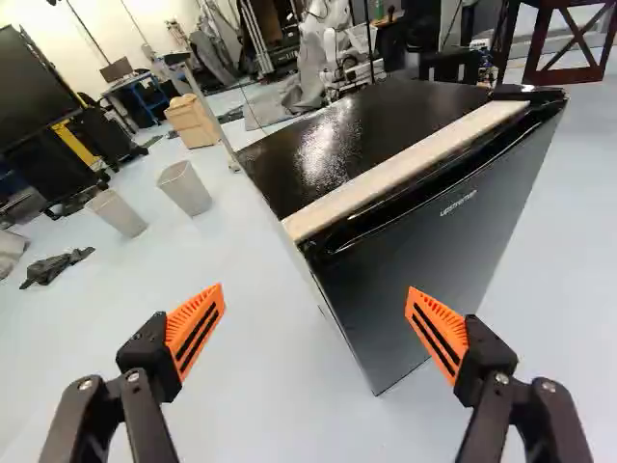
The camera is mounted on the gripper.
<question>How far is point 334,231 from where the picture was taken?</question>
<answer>11.0in.</answer>
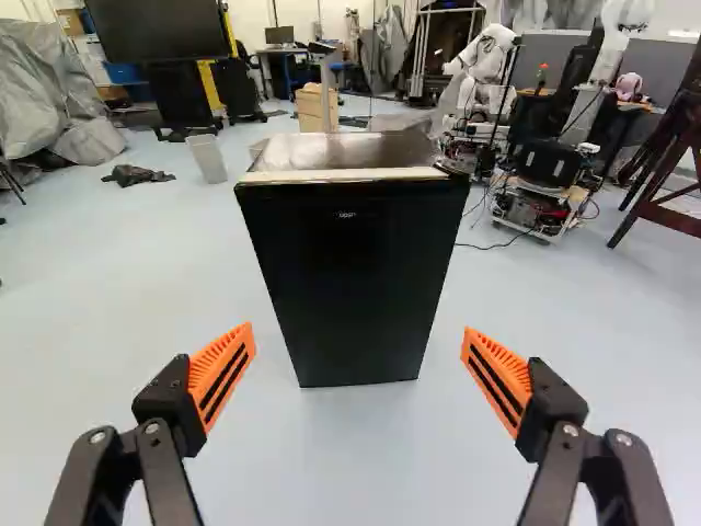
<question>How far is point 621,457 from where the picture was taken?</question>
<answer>3.6in.</answer>
